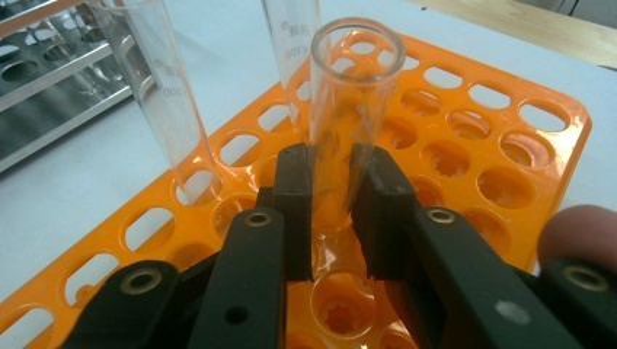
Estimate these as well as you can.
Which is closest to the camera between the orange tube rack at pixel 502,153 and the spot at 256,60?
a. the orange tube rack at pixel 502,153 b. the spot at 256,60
a
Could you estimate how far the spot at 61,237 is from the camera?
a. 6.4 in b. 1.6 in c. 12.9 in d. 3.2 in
a
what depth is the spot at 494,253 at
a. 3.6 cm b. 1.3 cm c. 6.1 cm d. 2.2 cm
c
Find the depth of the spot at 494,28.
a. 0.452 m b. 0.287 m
b
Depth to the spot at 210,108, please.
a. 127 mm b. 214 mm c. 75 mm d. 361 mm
b
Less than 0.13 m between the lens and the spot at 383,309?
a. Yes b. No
a
